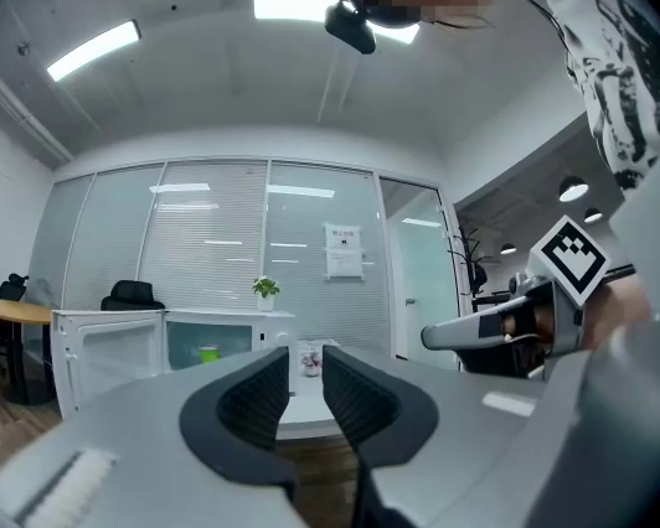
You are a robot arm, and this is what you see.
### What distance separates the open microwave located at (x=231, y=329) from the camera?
1.8 ft

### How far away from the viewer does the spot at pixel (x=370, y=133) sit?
6.7 ft

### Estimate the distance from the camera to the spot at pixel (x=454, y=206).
7.1 ft

